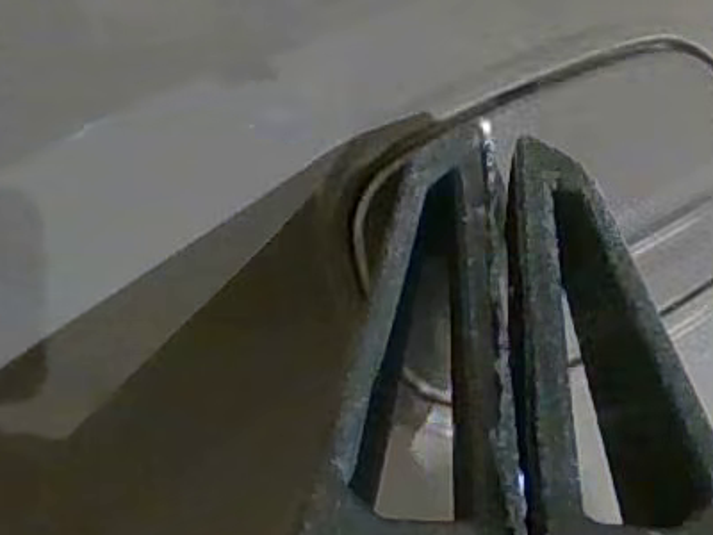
Prompt: In this photo, does the spot at (658,261) lie less than 0.083 m from the point the shot was taken from? Yes or no?
Response: no

Prompt: Taking depth into account, what's the distance between the spot at (230,84) and the spot at (182,54)?
Response: roughly 0.007 m

Prompt: Let me check the distance from the spot at (658,261) to the spot at (184,220).
Response: roughly 0.061 m

Prompt: Tell me the distance from the viewpoint to the spot at (184,220).
Response: Looks like 0.142 m.

Prompt: The spot at (182,54) — depth?
Response: I'd say 0.145 m.

Prompt: Checking: how far is the spot at (230,84) from my camera right now?
Response: Maybe 0.146 m.

